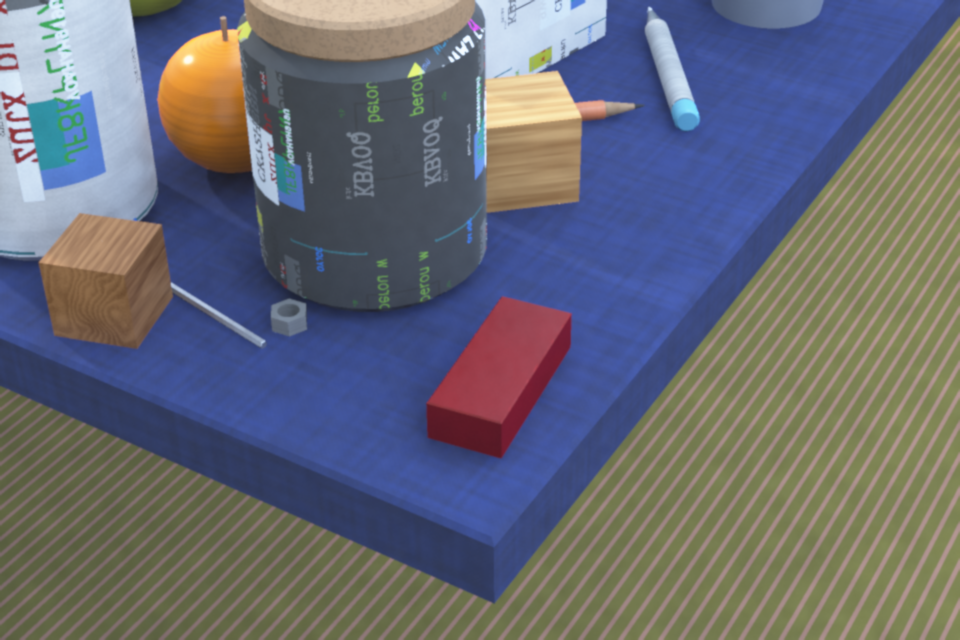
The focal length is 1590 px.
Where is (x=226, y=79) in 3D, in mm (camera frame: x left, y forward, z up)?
(103, 645, 97)

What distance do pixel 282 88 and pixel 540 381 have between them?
135 mm

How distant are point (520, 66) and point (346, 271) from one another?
19.5 cm

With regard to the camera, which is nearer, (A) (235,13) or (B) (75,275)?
(B) (75,275)

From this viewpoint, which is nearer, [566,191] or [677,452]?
[566,191]

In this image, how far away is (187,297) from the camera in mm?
607

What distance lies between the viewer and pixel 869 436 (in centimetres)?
166.6

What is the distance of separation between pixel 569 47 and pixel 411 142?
0.744ft

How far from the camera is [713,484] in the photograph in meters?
1.61

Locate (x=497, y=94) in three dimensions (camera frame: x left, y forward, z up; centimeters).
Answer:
(-0.7, 65.4, 9.3)

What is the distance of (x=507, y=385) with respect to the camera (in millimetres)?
542

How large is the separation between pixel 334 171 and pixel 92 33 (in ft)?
0.36

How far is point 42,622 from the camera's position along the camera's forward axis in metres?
1.47

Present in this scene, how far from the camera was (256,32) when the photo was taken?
55.1 cm

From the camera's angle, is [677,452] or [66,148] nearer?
[66,148]

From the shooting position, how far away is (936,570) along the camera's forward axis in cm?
151.2

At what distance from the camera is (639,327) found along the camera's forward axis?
594 millimetres
